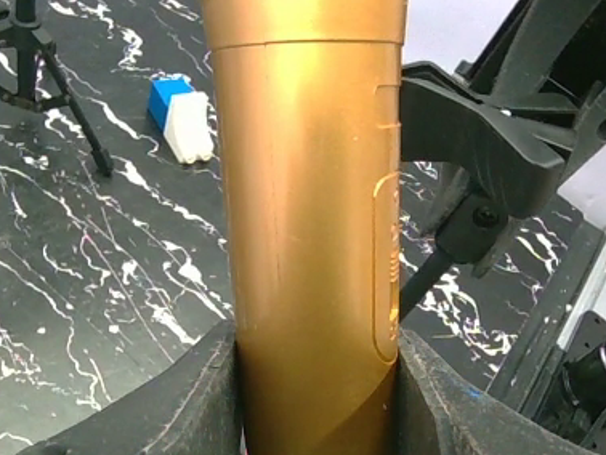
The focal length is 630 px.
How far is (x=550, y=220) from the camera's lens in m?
0.719

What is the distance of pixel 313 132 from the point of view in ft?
0.346

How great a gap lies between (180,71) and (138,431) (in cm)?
62.4

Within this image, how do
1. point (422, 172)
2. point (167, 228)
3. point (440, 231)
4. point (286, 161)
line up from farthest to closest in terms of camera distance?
point (422, 172) → point (167, 228) → point (440, 231) → point (286, 161)

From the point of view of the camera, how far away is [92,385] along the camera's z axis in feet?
1.416

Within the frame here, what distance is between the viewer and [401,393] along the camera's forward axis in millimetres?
120

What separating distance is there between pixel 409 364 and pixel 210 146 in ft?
1.644

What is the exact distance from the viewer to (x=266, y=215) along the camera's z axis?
0.365ft

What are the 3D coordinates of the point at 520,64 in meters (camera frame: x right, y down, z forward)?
(0.086, -0.064, 0.248)

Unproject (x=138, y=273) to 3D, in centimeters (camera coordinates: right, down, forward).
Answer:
(-12.9, 3.6, 49.9)

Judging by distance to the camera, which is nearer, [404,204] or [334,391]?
[334,391]

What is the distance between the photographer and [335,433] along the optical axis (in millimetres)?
119

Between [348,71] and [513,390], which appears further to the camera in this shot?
[513,390]

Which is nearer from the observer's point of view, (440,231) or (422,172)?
(440,231)

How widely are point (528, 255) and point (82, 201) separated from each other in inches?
17.71

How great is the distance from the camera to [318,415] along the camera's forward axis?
0.386ft

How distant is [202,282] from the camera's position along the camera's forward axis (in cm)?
51.2

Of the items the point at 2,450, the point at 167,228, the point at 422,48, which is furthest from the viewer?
the point at 422,48

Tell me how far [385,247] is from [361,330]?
16 millimetres

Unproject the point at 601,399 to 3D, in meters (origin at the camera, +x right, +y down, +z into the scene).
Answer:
(0.264, 0.152, 0.534)

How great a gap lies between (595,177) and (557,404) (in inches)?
12.98

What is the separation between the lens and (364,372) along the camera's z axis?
0.387ft

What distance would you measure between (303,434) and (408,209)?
21.40 inches
